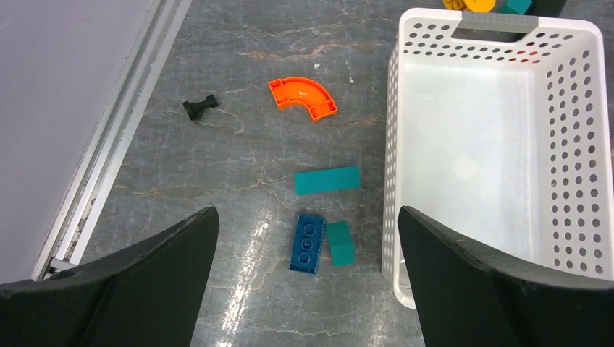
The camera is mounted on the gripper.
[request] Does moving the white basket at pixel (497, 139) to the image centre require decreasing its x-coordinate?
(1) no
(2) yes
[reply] (2) yes
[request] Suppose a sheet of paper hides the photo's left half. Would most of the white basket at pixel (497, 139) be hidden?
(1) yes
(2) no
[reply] (2) no
